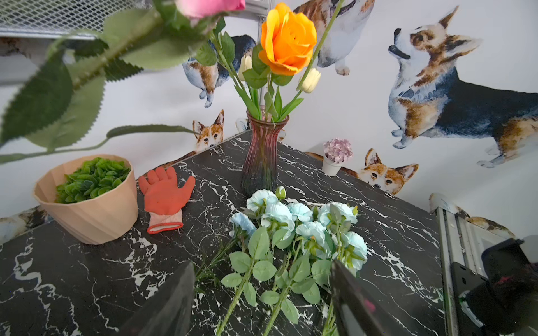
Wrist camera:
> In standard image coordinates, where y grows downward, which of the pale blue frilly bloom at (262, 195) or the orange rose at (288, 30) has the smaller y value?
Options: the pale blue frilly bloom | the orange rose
the orange rose
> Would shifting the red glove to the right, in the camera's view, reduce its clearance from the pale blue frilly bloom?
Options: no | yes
yes
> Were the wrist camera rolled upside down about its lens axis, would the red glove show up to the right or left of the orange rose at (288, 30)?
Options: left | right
right
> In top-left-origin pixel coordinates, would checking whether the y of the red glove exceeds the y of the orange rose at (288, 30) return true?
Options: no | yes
yes
